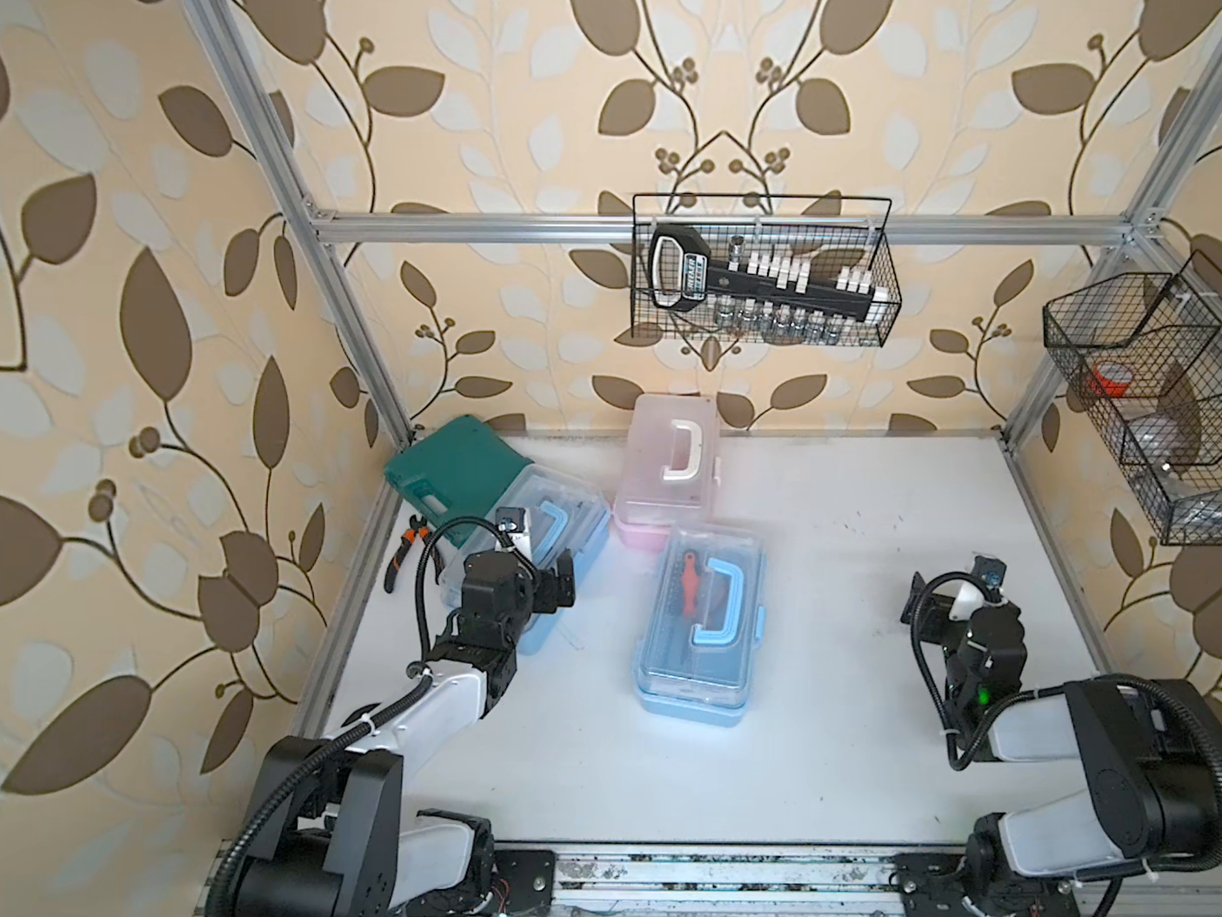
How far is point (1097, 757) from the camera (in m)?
0.489
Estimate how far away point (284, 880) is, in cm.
41.8
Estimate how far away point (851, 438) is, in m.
1.233
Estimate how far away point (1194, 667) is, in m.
0.845
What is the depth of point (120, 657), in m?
0.642
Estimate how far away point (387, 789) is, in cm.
43.6
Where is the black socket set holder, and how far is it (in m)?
(747, 291), 0.872 m
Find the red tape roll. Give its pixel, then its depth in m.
(1109, 379), 0.823 m
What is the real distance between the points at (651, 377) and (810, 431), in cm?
33.5
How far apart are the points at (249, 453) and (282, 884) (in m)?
0.605
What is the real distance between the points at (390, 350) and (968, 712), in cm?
104.3
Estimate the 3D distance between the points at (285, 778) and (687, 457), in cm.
71.6
